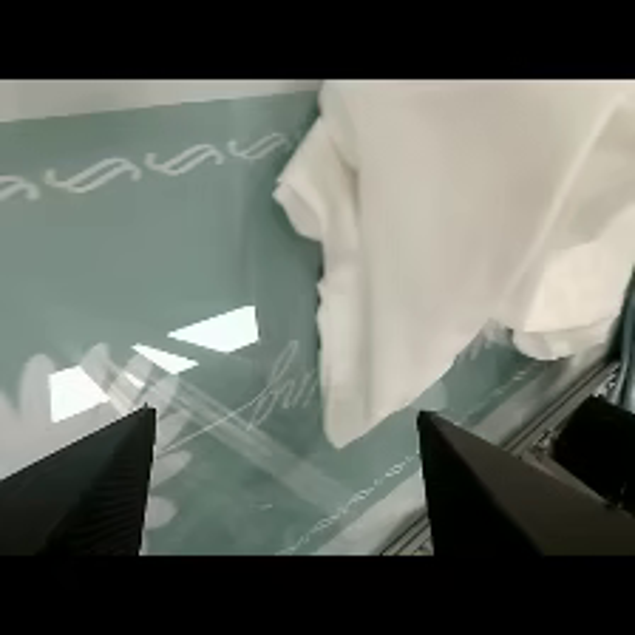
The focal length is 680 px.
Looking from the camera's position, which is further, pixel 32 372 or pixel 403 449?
pixel 403 449

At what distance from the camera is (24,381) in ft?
0.73

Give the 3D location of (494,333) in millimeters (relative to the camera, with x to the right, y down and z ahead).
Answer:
(143, 3, 491)

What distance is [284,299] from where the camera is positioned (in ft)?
1.00

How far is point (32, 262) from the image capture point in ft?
0.69

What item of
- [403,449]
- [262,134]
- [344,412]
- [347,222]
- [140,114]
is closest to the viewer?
[140,114]

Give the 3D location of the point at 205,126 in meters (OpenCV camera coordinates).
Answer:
(-0.032, -0.072, 0.242)

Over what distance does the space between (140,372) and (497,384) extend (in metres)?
0.35

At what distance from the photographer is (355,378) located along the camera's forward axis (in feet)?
1.16

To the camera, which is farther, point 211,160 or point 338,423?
point 338,423

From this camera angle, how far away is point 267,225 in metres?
0.28

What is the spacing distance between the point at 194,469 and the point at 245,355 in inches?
2.16

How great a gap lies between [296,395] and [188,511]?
0.249ft

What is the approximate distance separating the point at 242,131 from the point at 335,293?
9.5 cm

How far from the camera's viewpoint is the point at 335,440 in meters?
0.37

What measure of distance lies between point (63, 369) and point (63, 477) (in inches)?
5.99

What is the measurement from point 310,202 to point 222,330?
6.4cm

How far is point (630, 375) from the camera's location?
32.47 inches

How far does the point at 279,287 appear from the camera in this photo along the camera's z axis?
0.985ft

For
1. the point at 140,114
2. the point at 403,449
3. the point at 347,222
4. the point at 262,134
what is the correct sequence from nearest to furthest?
1. the point at 140,114
2. the point at 262,134
3. the point at 347,222
4. the point at 403,449

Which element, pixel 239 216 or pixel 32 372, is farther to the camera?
pixel 239 216

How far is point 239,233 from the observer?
0.27 meters

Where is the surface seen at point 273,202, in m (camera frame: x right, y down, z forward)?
(-0.009, -0.052, 0.279)
